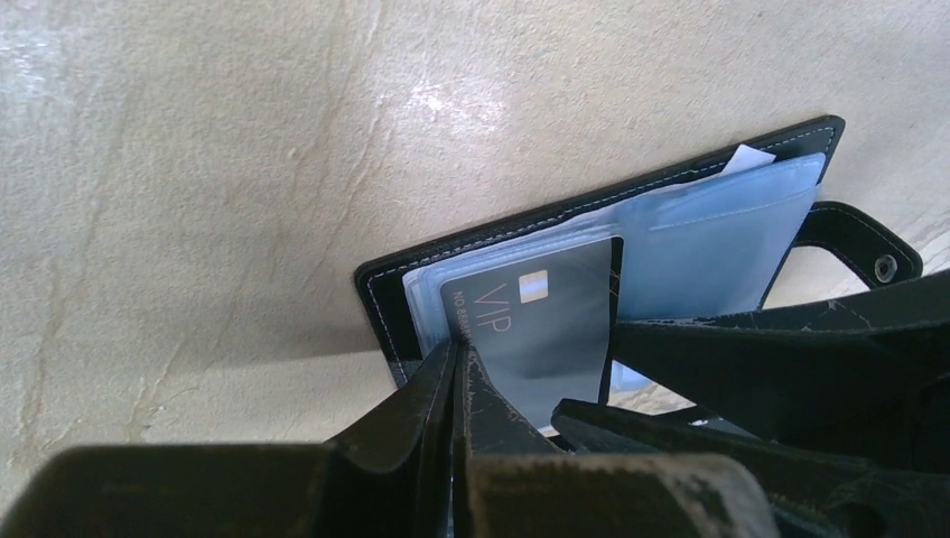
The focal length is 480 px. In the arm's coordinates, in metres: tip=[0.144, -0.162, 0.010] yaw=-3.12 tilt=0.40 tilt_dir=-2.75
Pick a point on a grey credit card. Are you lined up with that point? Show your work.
Grey credit card: at (529, 308)
Going straight down, the gripper lands at: (448, 335)
Offset right in the picture ~ 0.024 m
Offset up in the picture ~ 0.009 m
Picture right, in the arm's axes = (cos(yaw), sin(yaw)) = (cos(-3.12), sin(-3.12)) = (-1.000, -0.022)
Picture up, in the arm's axes = (-sin(yaw), cos(yaw)) = (0.022, -1.000)
Move = offset right * picture right + offset up * picture up = 0.024 * (-1.000, -0.022) + 0.009 * (0.022, -1.000) = (-0.024, -0.010) m
Goal = tip + move = (0.144, -0.162) + (-0.024, -0.010) = (0.120, -0.172) m
Distance to move = sqrt((-0.024)**2 + (-0.010)**2) = 0.026 m
Lined up (within 0.02 m)? 0.026 >= 0.02, so no
